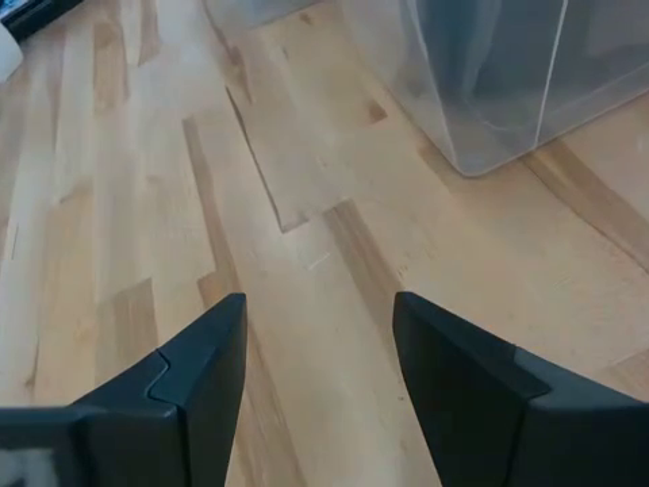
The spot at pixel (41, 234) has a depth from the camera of 331 millimetres.
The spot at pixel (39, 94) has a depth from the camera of 480 millimetres.
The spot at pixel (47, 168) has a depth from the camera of 384 millimetres.
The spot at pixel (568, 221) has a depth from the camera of 200 millimetres.
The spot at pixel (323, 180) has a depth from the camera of 261 millimetres.
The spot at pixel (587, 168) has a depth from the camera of 210 millimetres.
